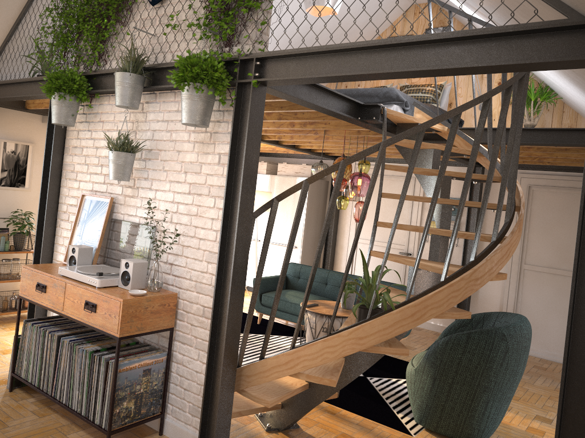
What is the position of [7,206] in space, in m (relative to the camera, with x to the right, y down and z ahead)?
(-3.37, 0.10, 5.99)

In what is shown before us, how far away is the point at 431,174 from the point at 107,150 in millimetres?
2585

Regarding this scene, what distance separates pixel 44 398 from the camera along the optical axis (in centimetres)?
375

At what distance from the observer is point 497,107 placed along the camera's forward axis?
6.81m

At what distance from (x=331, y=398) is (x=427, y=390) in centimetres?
73

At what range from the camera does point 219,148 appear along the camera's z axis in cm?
328

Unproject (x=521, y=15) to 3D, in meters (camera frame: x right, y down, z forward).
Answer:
(1.40, -1.11, 3.09)

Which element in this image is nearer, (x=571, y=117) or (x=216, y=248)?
(x=216, y=248)

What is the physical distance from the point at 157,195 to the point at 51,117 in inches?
61.5

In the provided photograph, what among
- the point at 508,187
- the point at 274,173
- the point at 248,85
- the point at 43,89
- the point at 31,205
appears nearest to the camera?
the point at 248,85

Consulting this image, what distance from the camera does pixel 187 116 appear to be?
310 cm

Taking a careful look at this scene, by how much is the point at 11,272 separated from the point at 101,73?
3.00 metres

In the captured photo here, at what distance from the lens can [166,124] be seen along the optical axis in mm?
3615

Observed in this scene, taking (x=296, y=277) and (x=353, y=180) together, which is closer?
(x=353, y=180)

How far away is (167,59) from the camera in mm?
3624

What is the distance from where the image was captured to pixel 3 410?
11.5ft

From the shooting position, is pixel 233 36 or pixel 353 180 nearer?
pixel 233 36

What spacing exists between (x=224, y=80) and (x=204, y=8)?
598mm

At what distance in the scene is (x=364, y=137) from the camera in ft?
17.1

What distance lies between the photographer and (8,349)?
4.68 m

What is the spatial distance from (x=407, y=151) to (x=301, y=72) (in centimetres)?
185

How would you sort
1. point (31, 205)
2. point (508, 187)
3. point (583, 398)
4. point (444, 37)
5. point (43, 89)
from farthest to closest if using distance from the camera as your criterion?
point (31, 205)
point (43, 89)
point (508, 187)
point (444, 37)
point (583, 398)

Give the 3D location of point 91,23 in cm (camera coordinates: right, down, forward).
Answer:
(-162, -141, 409)
